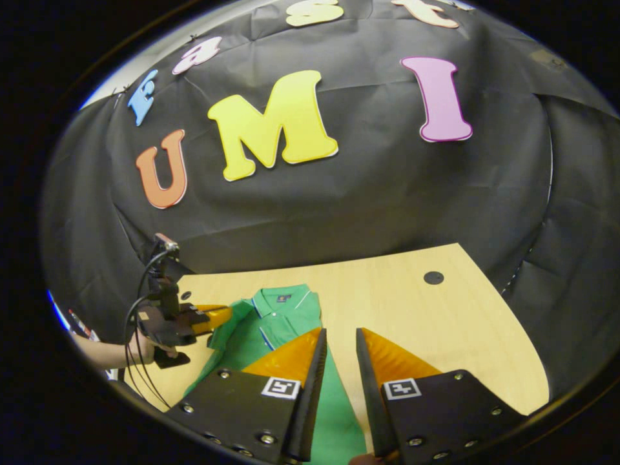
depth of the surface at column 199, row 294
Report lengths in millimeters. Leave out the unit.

652

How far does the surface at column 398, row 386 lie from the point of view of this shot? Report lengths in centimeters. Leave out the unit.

5.7

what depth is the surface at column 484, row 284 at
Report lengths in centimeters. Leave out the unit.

36.1

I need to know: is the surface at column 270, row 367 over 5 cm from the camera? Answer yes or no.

Yes.

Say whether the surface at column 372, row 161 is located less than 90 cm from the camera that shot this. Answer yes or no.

Yes.

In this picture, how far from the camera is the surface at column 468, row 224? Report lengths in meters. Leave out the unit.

0.504

